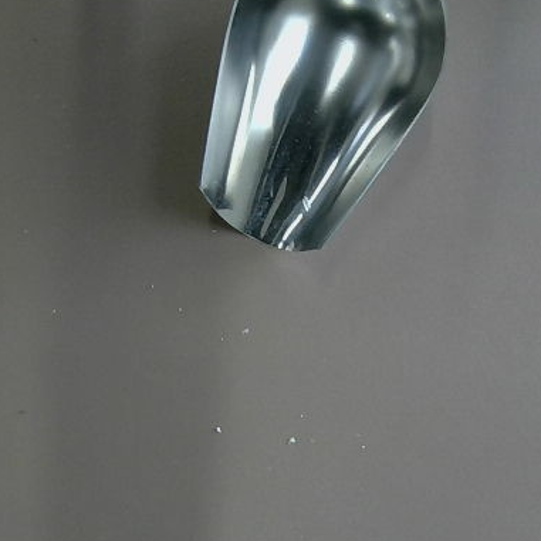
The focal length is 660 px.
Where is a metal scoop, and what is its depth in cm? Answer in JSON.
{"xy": [321, 111], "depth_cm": 30.4}
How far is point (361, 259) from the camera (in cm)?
34.0
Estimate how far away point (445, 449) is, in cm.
34.7
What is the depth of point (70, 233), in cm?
34.4
